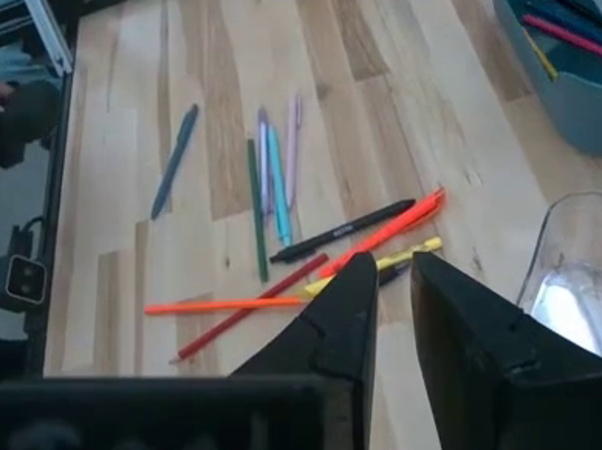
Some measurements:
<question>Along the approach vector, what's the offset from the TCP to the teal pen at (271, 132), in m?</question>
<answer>Approximately 0.431 metres</answer>
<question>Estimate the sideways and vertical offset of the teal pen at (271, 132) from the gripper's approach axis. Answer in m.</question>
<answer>Left: 0.089 metres, down: 0.082 metres</answer>
